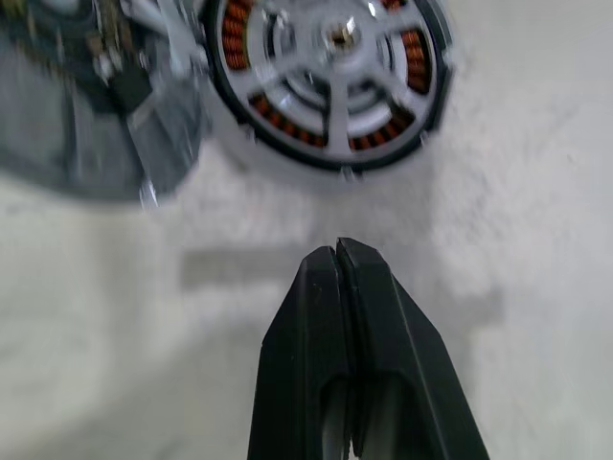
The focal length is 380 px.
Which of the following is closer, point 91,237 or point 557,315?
point 91,237

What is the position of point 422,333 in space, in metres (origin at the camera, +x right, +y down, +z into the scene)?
(0.021, 0.018, 0.066)

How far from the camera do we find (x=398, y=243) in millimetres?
163

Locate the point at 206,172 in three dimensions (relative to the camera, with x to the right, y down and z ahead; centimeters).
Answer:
(-3.7, -2.2, 14.3)

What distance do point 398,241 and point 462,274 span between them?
0.04 meters

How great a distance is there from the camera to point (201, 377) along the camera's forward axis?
0.436ft

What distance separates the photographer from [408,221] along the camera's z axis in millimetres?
165

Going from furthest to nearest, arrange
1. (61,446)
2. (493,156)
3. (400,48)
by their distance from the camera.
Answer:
(493,156)
(400,48)
(61,446)

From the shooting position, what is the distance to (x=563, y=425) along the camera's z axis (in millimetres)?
178

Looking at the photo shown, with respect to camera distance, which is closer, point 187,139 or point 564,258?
point 187,139

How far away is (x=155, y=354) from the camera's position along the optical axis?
129mm

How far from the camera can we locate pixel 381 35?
5.89 inches

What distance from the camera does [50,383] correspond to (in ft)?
0.39

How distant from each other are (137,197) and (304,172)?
0.205 ft

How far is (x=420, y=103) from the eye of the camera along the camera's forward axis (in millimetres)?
154

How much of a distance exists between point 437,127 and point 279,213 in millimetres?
76

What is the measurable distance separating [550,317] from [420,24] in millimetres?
148

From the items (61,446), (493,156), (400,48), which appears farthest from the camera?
(493,156)

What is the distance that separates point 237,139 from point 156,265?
0.06 metres

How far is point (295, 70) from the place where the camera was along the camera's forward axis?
14.4 cm

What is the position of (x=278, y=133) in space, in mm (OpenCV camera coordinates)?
(-10, -36, 144)

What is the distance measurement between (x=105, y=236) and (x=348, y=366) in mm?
103

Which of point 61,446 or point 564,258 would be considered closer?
point 61,446
